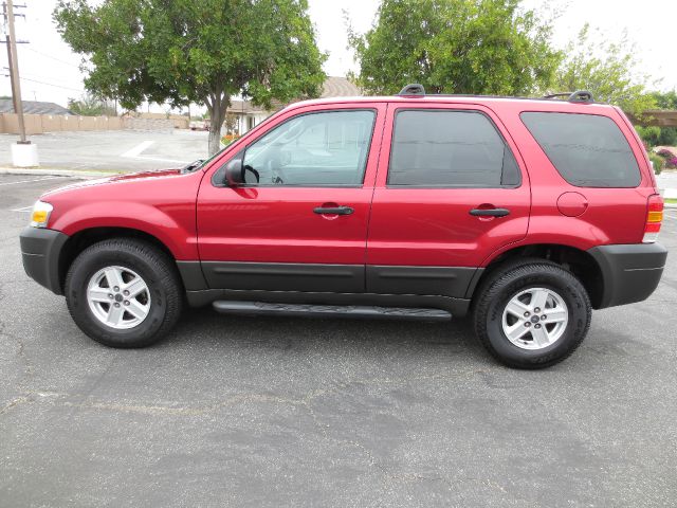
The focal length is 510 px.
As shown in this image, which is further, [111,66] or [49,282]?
[111,66]

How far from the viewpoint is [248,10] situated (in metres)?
13.2

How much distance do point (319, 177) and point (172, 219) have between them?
1063 mm

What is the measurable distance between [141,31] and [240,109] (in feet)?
123

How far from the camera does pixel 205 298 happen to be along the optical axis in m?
3.69

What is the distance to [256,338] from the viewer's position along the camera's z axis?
3988 millimetres

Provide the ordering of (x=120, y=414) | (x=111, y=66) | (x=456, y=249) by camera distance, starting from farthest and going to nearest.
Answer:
(x=111, y=66) > (x=456, y=249) > (x=120, y=414)

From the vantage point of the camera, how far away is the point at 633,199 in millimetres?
3342

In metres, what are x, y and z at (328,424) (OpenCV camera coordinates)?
(-0.06, 0.96, 2.83)

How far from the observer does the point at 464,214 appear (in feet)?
11.0

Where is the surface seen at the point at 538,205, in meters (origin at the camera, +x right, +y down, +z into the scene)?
(1.32, -0.32, 3.33)

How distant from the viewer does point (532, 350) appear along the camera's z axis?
353 cm

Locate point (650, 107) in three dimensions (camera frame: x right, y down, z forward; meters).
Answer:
(15.94, -7.50, 25.84)

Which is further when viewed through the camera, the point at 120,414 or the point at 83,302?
the point at 83,302

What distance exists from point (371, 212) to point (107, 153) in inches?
1039

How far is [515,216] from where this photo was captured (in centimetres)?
334

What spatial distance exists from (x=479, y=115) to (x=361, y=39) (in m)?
13.4

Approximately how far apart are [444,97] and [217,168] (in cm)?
166

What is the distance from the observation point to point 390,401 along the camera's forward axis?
10.2ft

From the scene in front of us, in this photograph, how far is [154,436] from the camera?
268 cm

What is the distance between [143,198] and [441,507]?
2687 mm

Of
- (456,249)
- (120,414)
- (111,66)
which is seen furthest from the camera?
(111,66)

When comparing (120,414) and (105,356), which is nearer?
(120,414)
